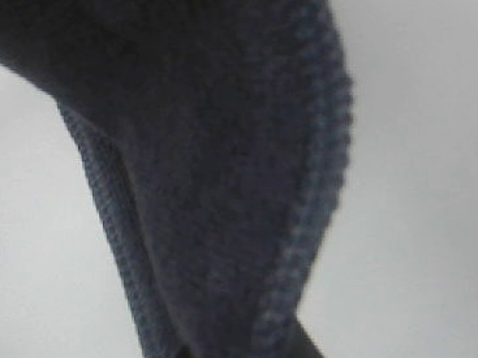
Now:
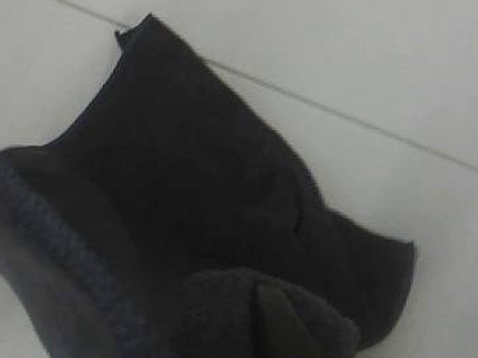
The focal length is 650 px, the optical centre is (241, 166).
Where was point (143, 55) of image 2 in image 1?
out of view
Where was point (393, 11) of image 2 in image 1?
out of view
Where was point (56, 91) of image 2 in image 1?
out of view
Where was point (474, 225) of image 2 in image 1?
out of view
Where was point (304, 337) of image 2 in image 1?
on the gripper
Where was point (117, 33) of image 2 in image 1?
out of view
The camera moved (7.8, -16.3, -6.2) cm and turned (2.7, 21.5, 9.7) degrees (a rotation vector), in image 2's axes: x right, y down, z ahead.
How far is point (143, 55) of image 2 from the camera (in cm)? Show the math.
Match in image 1: out of view, so can't triangulate
Depth by eye ~ 54.7 cm
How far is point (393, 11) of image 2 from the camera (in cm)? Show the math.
Match in image 1: out of view, so can't triangulate
Depth by eye ~ 56.4 cm
